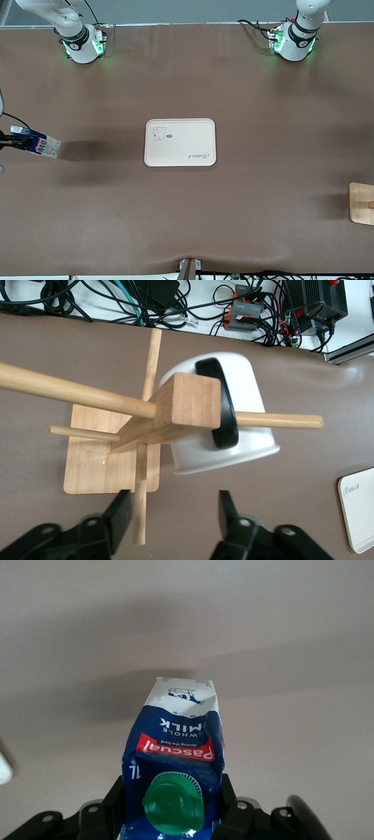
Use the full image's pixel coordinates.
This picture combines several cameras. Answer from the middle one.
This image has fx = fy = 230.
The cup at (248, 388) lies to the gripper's right.
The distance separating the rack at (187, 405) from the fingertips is 0.092 metres.
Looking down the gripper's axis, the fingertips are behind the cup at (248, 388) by 0.019 metres.
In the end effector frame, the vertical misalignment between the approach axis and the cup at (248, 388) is 0.087 metres up.
